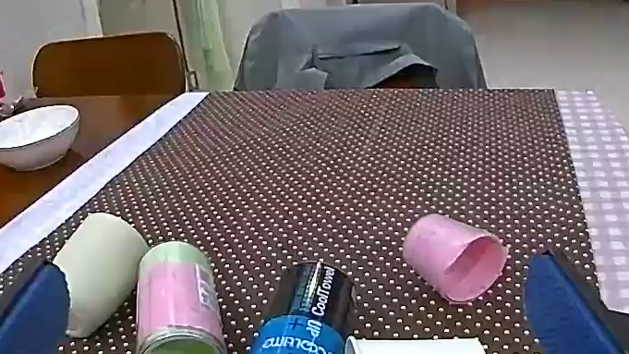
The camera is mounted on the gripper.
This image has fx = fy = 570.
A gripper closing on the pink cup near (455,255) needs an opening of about 0.06 m.
